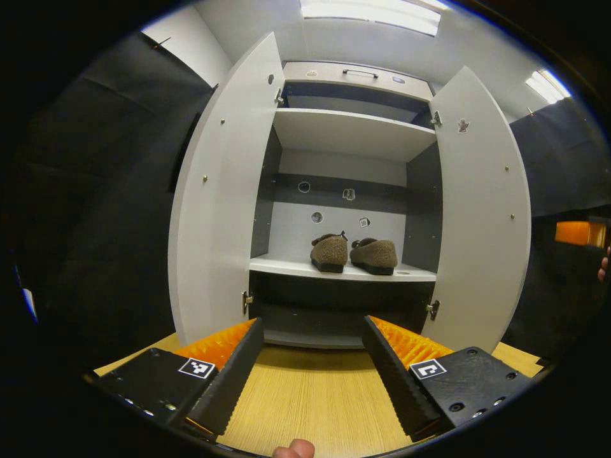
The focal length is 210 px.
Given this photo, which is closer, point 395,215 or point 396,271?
point 396,271

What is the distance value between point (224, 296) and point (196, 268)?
115 millimetres

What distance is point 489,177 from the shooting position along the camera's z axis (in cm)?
25.5

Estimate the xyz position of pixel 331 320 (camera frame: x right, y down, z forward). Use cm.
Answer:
(7.3, 31.3, 54.9)

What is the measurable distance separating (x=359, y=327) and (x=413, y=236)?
37.5cm

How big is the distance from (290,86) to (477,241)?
688 millimetres

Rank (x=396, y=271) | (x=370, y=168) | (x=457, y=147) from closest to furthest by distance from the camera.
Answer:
(x=457, y=147), (x=396, y=271), (x=370, y=168)

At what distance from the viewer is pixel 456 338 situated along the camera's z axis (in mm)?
288

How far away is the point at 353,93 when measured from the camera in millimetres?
485

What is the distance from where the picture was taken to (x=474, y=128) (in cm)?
26.7

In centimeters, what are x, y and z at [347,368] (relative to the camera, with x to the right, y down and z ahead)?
(10.2, 42.6, 41.7)

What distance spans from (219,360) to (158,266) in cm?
87.6

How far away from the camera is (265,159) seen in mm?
503

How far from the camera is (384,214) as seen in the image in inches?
27.36

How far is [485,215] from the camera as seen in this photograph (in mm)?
274

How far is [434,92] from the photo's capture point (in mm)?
423

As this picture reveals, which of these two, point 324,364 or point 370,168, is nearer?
point 324,364

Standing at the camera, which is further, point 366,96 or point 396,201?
point 396,201

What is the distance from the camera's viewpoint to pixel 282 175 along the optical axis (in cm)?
70.4

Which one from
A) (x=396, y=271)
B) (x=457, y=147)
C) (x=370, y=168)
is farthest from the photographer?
(x=370, y=168)

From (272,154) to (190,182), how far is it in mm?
427

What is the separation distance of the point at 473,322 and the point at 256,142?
0.608 m

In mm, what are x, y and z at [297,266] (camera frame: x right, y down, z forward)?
(-19, 100, 467)
